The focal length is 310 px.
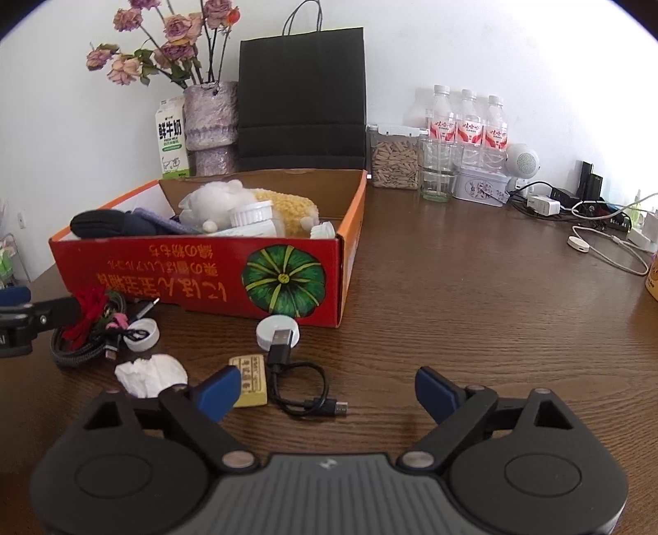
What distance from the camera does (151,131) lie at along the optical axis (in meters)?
0.64

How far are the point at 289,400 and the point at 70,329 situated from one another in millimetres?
182

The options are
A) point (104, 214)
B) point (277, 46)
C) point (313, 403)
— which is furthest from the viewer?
point (277, 46)

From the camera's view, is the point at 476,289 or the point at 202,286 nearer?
the point at 202,286

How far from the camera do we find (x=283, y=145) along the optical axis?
544mm

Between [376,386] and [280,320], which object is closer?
[376,386]

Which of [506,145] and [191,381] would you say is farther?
[506,145]

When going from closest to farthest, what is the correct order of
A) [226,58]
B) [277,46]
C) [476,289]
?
[476,289] → [277,46] → [226,58]

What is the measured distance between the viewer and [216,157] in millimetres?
580

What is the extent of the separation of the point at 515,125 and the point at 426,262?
0.52 metres

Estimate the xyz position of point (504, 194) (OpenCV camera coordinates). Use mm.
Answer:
(333, -196, 489)

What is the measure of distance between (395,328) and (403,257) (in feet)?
0.40

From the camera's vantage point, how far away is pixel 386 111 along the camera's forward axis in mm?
571

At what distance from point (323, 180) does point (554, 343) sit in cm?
32.5

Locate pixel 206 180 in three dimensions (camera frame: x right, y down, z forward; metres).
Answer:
(-0.182, -0.172, 0.403)

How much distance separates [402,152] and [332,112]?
0.496 ft

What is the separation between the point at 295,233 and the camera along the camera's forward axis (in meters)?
0.30

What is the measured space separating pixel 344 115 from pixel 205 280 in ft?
1.45

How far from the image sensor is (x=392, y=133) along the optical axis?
49.5 centimetres

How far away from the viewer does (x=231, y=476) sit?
4.9 centimetres

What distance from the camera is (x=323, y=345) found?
21.0cm

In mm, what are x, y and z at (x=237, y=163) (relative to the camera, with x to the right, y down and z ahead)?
(-207, -300, 620)

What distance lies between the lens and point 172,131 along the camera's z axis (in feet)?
1.83
